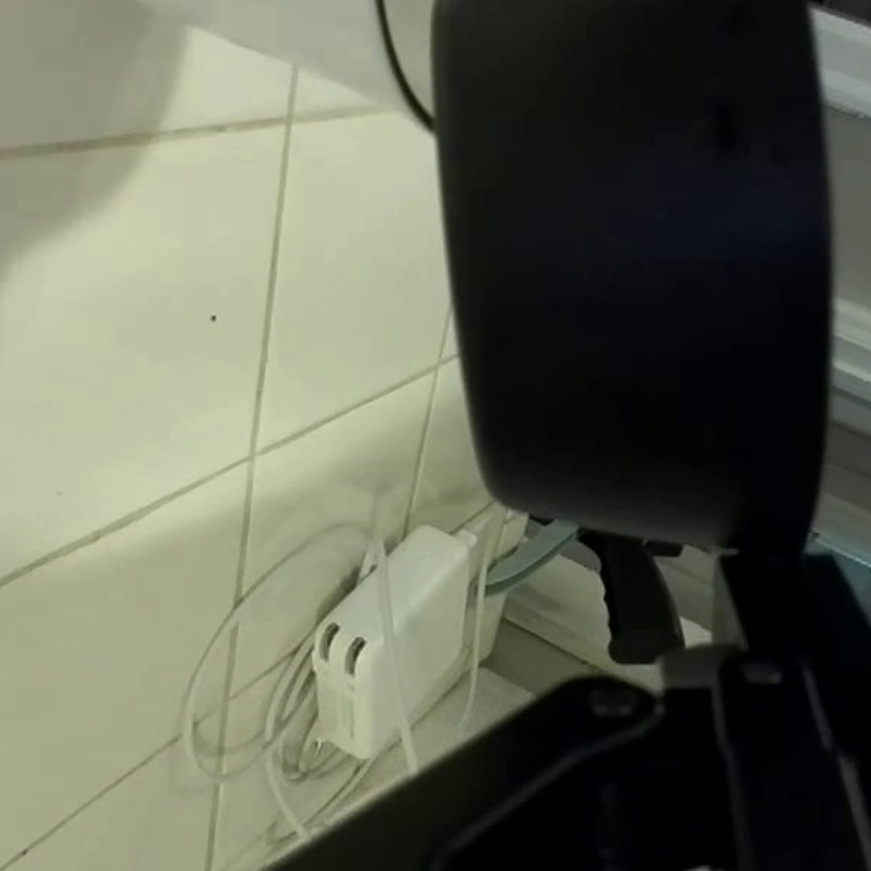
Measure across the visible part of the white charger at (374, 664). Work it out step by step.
Actual span ≈ 10.0 cm
Opposite edges: (317, 720), (474, 568)
Span in the image = √((474 − 317)² + (720 − 568)²) = 219 px
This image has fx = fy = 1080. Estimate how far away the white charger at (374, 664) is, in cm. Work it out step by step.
Distance = focal length × actual span / span in the image = 1080 × 10.0 / 219 = 49.3 cm
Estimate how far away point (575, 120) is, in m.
0.116
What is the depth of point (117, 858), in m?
0.415
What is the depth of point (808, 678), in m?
0.128
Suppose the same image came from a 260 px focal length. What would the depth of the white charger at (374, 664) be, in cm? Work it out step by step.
Distance = focal length × actual span / span in the image = 260 × 10.0 / 219 = 11.9 cm
